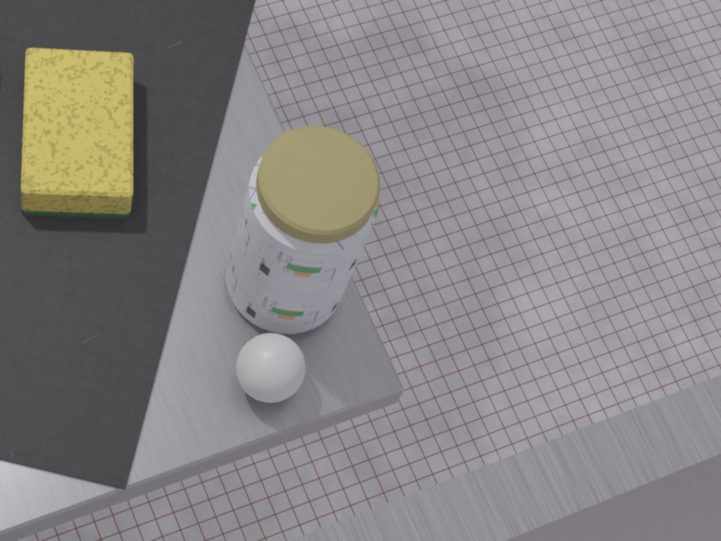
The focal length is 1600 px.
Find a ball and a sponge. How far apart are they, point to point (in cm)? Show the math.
Ball: at (270, 368), depth: about 96.9 cm
Sponge: at (77, 134), depth: about 101.7 cm
Offset across the image: about 19.2 cm
Depth offset = 101.7 - 96.9 = 4.8 cm
Distance = sqrt(offset across the image^2 + depth offset^2) = sqrt(19.2^2 + 4.8^2) = 19.8 cm
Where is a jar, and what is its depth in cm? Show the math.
Pixel: (302, 228)
Edges: (242, 208), (361, 251)
Apparent size = sqrt((361 - 242)^2 + (251 - 208)^2) = 127 px
Actual size: about 7.4 cm
Depth = focal length * actual size / apparent size = 1600 * 7.4 / 127 = 93.2 cm
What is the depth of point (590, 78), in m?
2.16
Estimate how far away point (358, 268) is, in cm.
197.8
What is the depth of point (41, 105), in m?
1.02
